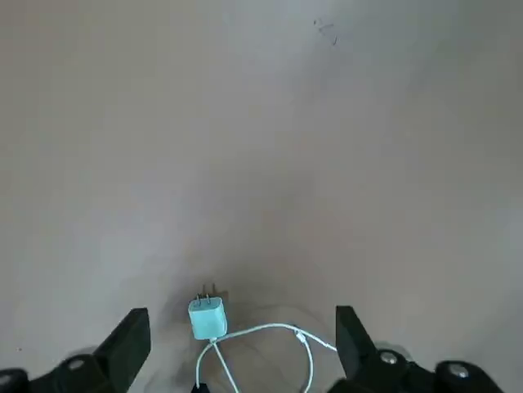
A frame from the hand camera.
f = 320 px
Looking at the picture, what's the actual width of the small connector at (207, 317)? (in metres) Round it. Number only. 0.04
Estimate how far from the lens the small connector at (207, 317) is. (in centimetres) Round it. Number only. 39
